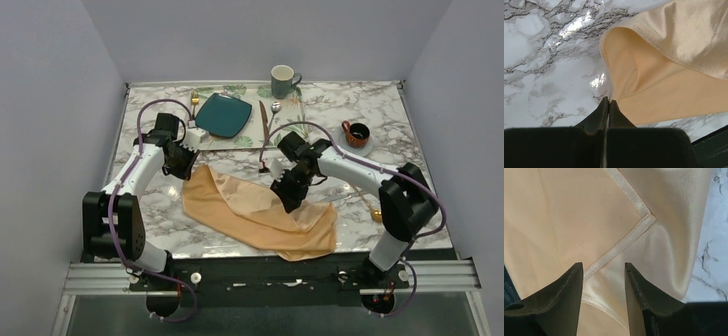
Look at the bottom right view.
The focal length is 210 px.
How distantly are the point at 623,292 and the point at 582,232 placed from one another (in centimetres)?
7.8

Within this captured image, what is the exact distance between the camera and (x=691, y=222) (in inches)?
6.13

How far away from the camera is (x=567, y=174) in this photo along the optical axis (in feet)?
0.558

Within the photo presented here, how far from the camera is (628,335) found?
0.756ft

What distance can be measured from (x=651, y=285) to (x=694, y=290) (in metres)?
0.113

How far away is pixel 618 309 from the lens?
22.9 centimetres

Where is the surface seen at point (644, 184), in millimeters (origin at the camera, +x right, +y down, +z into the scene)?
(22, -52, 156)

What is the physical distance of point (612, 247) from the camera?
0.649 ft

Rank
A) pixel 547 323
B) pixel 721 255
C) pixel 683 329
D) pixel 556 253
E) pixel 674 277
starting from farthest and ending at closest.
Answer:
pixel 556 253, pixel 674 277, pixel 721 255, pixel 547 323, pixel 683 329

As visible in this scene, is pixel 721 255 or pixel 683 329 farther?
pixel 721 255

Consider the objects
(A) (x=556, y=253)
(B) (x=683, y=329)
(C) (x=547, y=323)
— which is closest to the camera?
(B) (x=683, y=329)

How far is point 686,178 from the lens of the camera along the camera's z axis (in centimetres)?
14.1

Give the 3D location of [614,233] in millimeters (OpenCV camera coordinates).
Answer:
(-1, -17, 189)

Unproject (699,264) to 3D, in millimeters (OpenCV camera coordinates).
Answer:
(72, 11, 179)

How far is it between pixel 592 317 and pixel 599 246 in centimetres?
8.8

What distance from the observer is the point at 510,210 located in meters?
0.197

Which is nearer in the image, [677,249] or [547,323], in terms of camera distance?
[547,323]

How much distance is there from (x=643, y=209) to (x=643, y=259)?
51 millimetres

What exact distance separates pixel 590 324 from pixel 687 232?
5.92 inches

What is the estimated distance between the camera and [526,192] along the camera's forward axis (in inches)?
7.47

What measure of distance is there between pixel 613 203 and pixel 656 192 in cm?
3.8

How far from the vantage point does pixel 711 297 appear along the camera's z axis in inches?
7.63

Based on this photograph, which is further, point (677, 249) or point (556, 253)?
point (556, 253)
